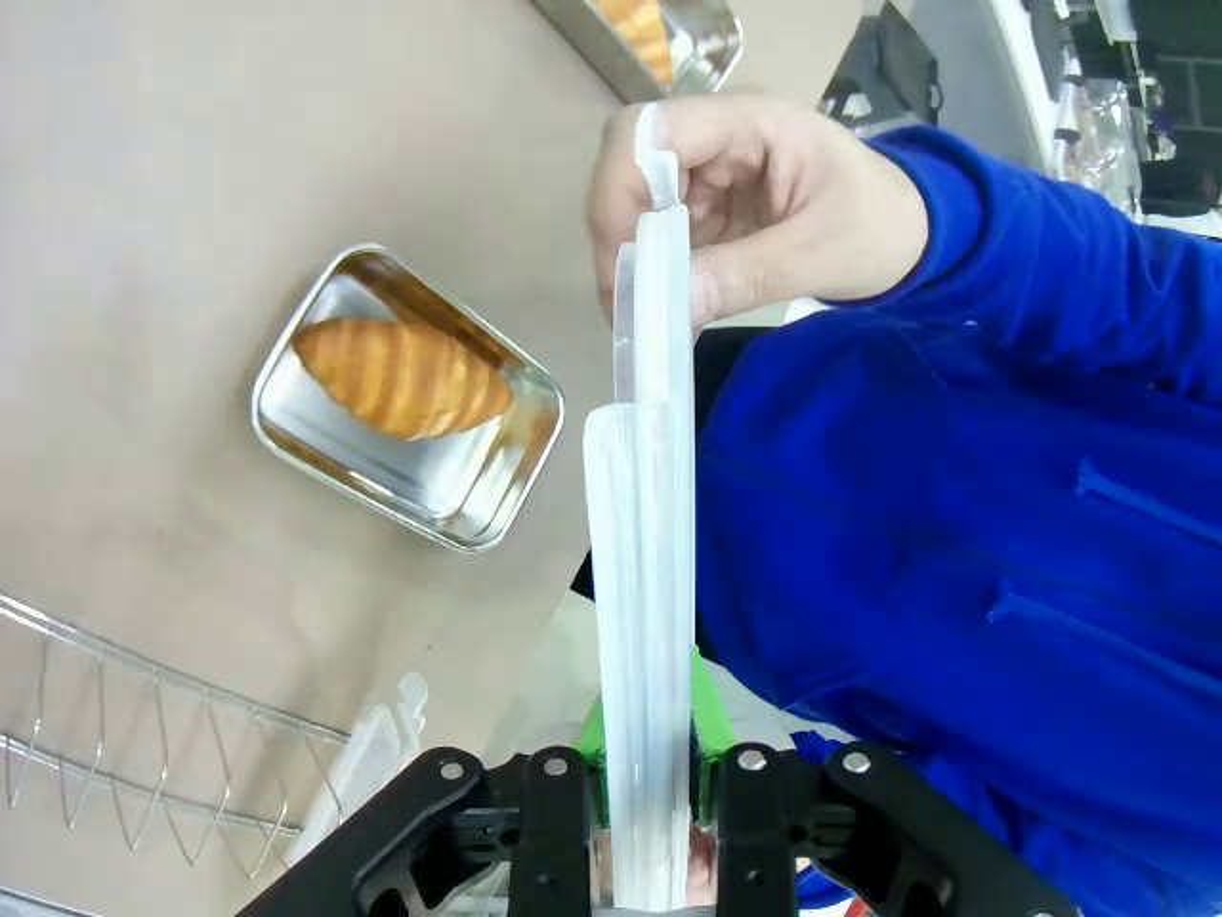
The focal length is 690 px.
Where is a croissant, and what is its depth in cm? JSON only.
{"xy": [405, 377], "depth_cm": 39.0}
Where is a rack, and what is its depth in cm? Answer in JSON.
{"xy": [100, 717], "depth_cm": 32.5}
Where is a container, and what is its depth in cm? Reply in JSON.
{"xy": [455, 488], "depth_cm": 46.7}
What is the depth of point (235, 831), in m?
0.394
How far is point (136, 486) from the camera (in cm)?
33.0
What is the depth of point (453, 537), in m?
0.438
